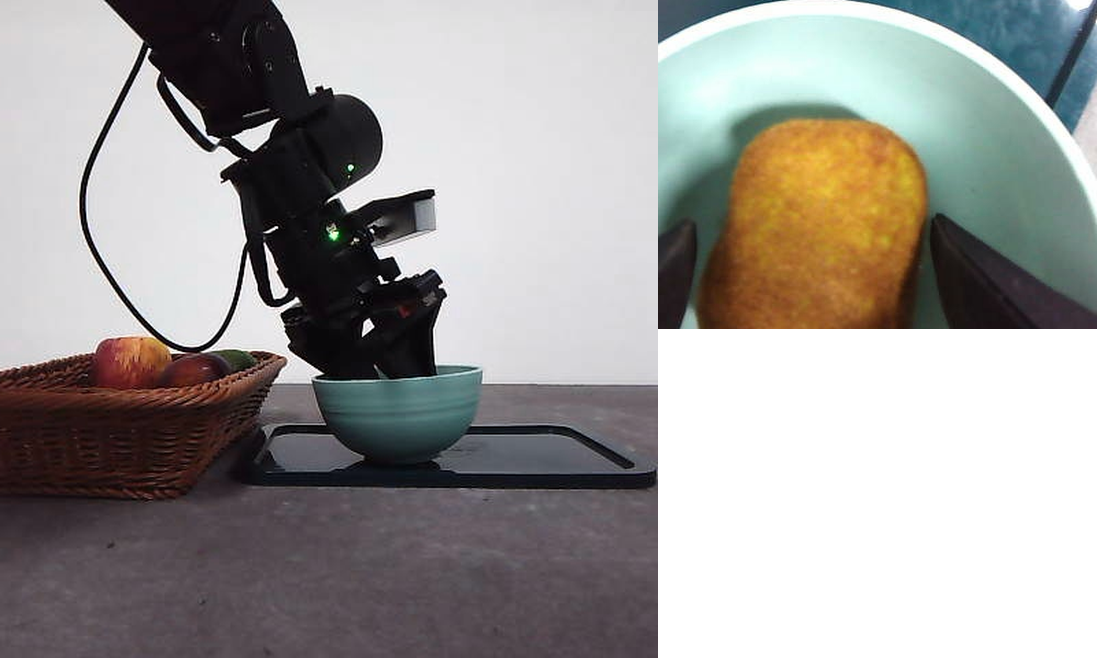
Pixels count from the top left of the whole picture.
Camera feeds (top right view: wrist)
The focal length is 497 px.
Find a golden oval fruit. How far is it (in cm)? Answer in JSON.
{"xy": [813, 255], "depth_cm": 11.2}
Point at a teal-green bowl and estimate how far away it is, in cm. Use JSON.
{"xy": [1005, 133], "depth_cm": 12.0}
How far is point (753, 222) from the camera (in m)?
0.117
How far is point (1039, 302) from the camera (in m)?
0.082
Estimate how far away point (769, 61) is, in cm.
13.1
